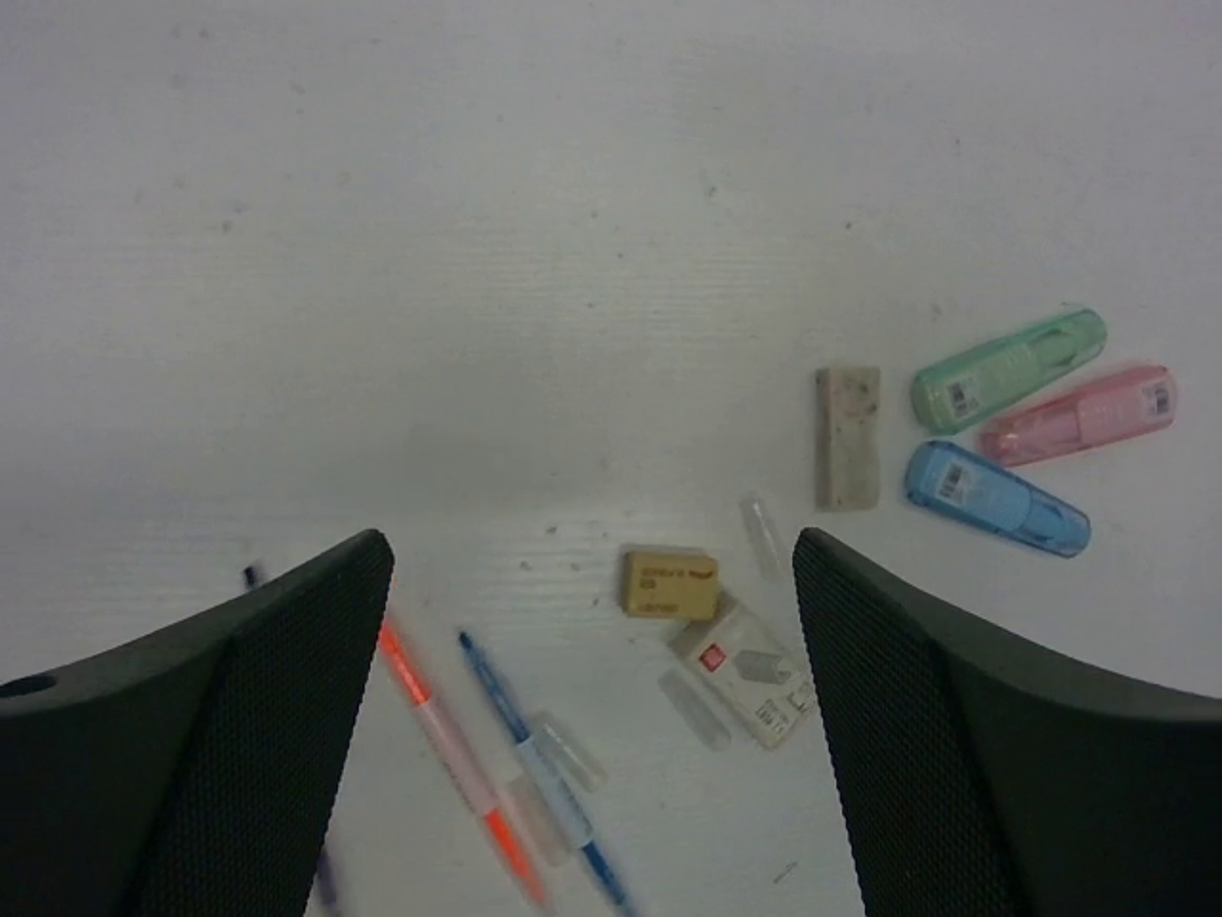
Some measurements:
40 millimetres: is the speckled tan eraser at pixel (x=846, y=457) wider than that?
No
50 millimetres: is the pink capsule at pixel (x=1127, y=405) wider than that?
No
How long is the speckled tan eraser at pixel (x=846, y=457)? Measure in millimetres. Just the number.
53
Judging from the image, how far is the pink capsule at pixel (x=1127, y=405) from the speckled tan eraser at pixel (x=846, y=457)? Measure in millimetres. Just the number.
124
